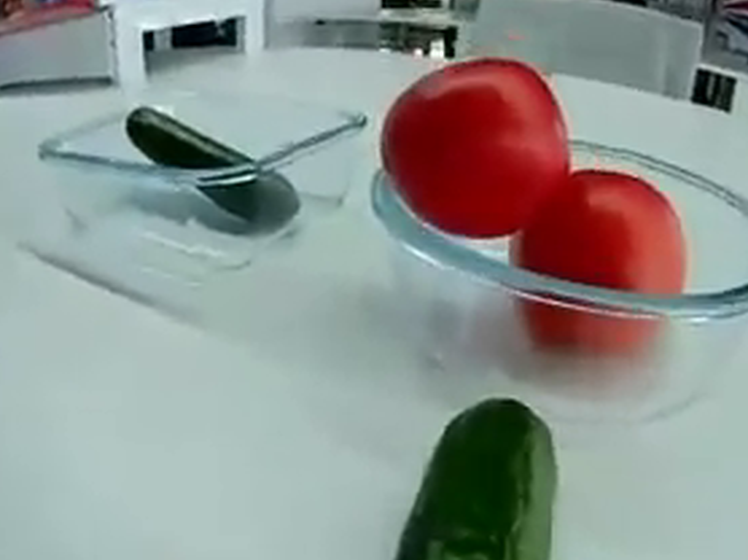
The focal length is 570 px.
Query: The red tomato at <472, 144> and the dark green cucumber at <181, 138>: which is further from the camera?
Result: The dark green cucumber.
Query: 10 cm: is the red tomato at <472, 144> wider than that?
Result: No.
